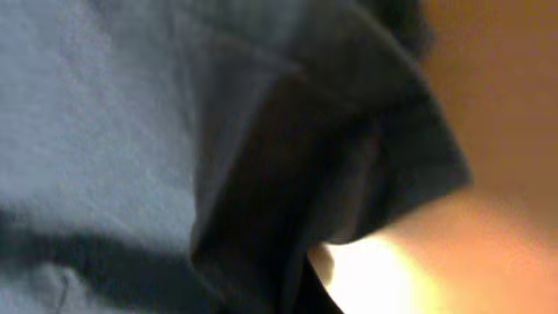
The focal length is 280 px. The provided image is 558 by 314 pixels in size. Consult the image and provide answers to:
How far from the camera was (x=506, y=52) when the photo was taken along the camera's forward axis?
70 mm

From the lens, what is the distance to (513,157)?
7.8 cm

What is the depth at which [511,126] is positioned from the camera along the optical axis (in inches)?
2.98

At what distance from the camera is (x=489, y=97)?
75mm

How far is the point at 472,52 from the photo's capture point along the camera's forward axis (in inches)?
2.85

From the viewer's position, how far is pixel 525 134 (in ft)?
0.25

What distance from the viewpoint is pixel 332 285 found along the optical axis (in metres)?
0.11
